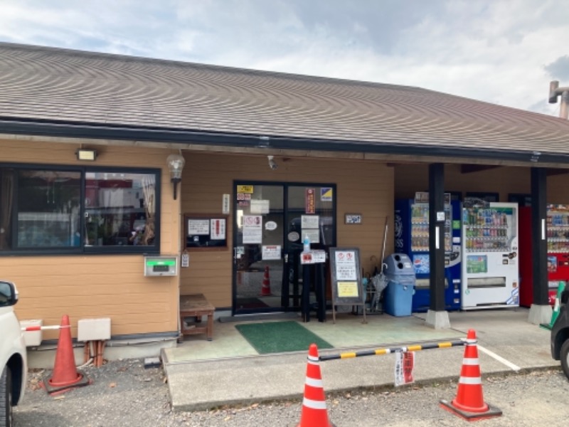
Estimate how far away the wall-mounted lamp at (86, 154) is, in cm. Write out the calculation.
Edge pixels: (76, 154), (96, 155)
Real span ≈ 25.1 cm
Span in pixels = √((96 - 76)² + (155 - 154)²) = 20 px
Focal length ≈ 440 px
Depth = focal length · real span / span in pixels = 440 · 25.1 / 20 = 552.2 cm
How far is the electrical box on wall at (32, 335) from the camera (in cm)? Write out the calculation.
Edge pixels: (31, 319), (31, 347)
Real span ≈ 31.0 cm
Span in pixels = 347 - 319 = 28 px
Depth = focal length · real span / span in pixels = 440 · 31.0 / 28 = 487.1 cm
